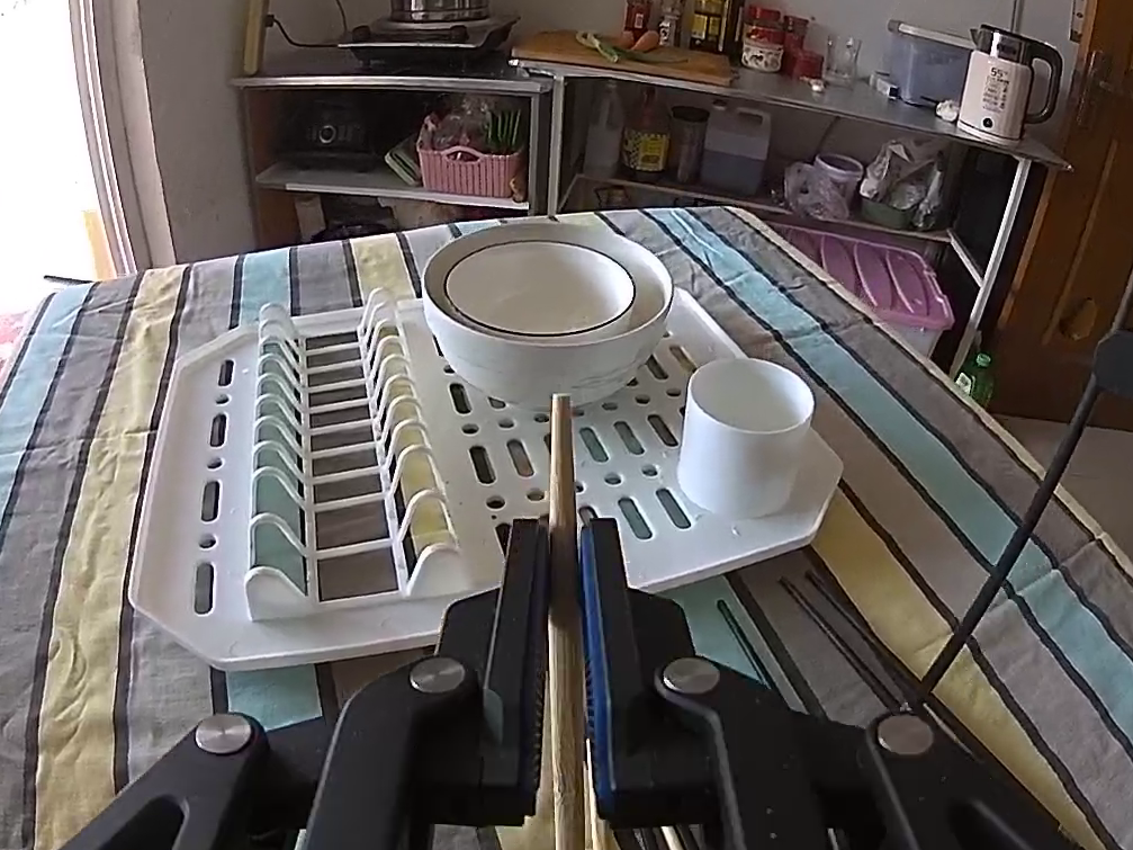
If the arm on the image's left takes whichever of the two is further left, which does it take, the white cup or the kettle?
The white cup
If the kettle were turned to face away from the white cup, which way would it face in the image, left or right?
Right
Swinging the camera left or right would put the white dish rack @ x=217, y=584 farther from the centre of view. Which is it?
Right
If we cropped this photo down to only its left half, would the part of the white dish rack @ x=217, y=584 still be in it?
Yes
